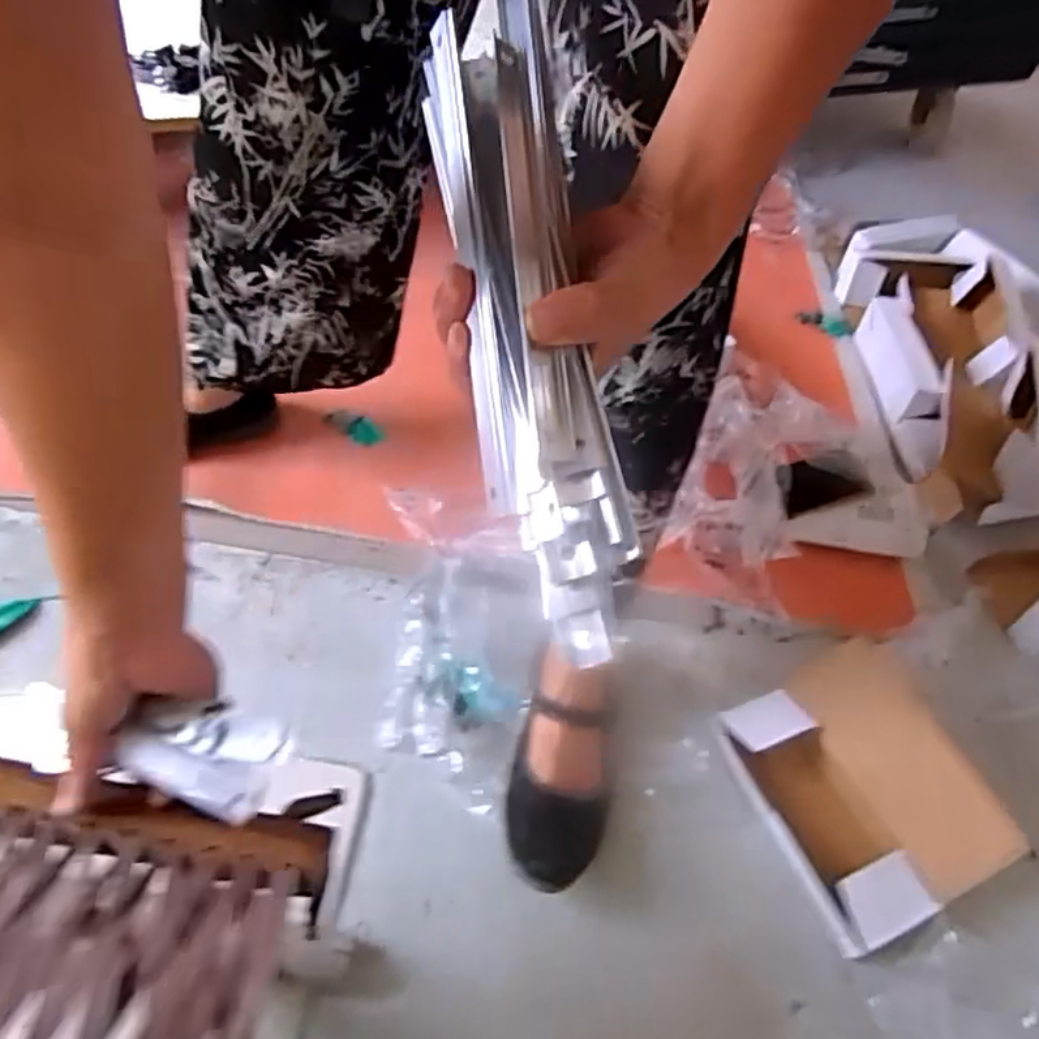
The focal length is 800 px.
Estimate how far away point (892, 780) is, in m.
0.70
